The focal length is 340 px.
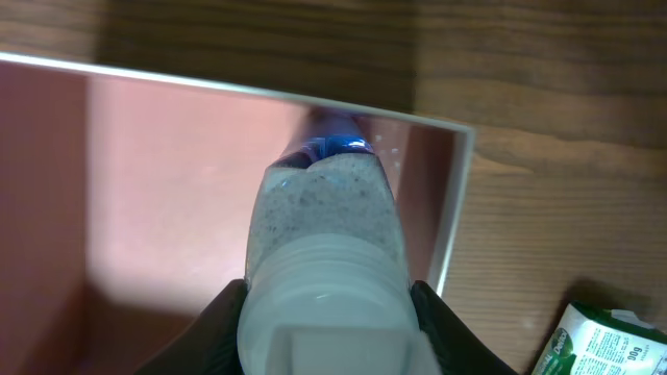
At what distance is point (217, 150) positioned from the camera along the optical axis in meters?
0.198

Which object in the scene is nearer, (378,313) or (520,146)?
(378,313)

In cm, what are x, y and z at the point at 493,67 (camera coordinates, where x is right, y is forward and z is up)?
(9.0, 18.5, 6.5)

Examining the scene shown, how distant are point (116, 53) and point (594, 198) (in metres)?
0.289

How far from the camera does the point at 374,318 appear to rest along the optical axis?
0.069 meters

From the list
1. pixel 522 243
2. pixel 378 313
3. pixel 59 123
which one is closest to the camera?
pixel 378 313

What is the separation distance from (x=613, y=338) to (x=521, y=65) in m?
0.159

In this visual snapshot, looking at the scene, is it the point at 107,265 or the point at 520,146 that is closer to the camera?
the point at 520,146

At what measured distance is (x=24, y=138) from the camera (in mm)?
156

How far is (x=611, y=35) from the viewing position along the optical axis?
0.180 metres

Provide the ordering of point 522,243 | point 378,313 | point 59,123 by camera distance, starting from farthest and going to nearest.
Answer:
point 522,243 → point 59,123 → point 378,313

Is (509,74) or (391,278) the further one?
(509,74)

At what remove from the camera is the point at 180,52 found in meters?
0.187

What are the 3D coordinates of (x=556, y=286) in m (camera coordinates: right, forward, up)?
(0.142, 0.211, -0.063)

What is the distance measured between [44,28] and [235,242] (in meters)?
0.159

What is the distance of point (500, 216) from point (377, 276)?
0.518ft

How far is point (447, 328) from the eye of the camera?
6.7cm

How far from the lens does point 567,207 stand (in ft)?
0.656

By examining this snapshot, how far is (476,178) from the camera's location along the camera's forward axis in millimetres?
198

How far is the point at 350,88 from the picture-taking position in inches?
7.44

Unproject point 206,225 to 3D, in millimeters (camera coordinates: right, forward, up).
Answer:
(-76, 208, -24)

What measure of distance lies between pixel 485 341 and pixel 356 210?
0.625ft

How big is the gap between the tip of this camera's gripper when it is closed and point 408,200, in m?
0.117

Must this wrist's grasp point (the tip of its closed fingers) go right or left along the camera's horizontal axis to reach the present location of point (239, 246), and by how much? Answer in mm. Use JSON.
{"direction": "left", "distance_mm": 56}

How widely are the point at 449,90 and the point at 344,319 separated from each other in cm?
15.7

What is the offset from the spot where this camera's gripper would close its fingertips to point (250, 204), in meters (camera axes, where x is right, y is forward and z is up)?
(-0.048, 0.109, 0.024)

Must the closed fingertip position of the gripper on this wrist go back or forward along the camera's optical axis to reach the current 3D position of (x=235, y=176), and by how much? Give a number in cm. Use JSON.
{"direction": "forward", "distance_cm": 10.6}
